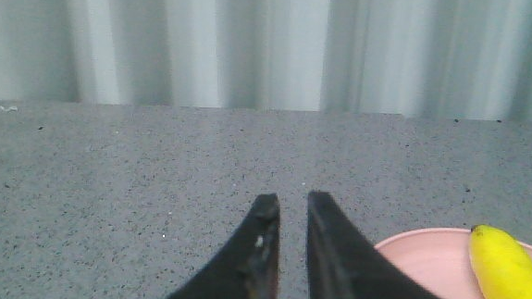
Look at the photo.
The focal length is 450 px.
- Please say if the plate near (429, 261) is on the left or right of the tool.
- Right, judging by the image.
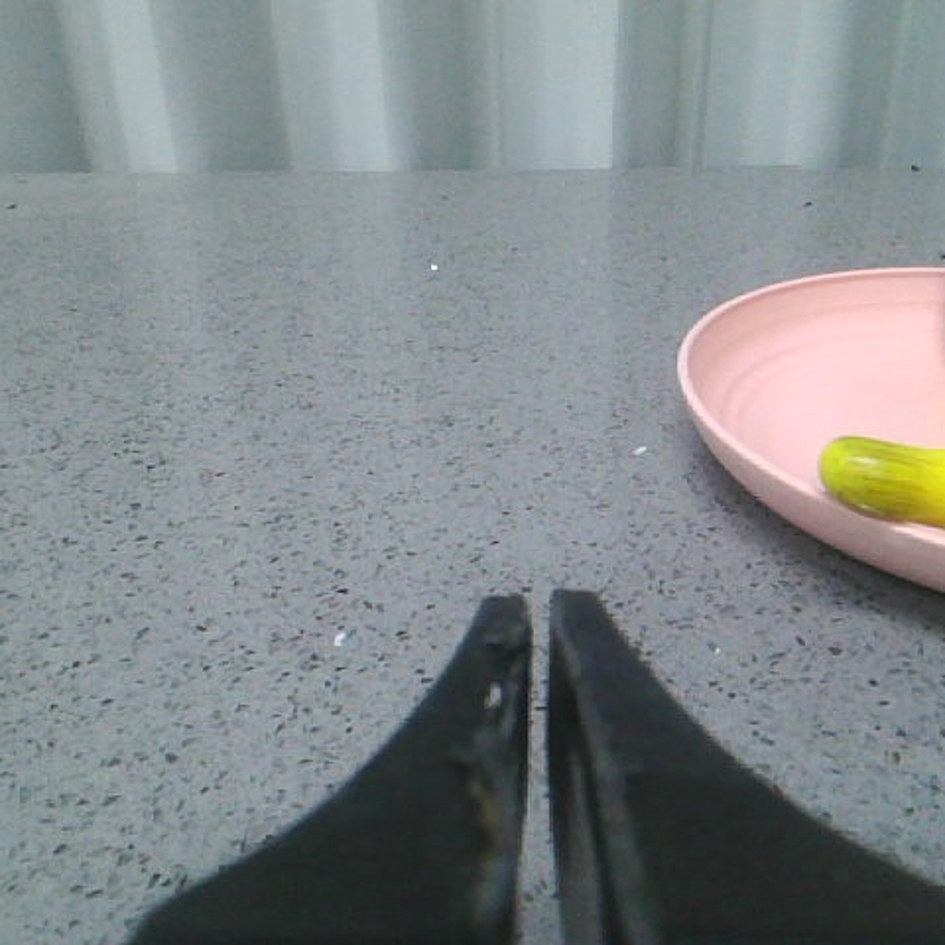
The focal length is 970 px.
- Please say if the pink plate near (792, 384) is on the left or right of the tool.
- Right, judging by the image.
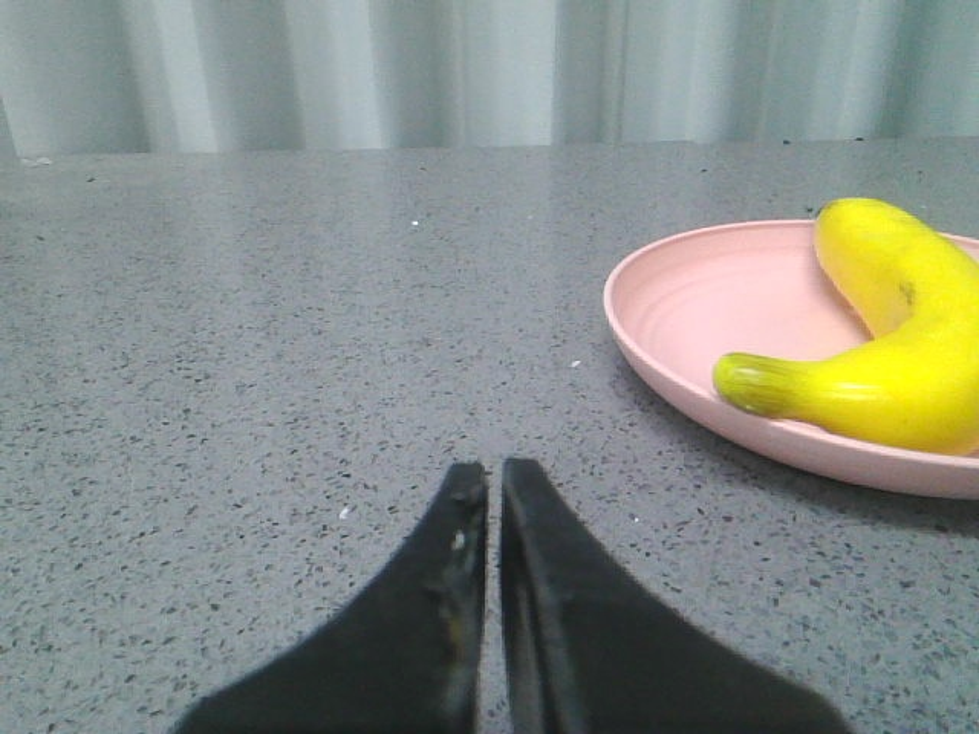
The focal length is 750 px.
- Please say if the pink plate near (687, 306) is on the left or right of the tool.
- Right, judging by the image.
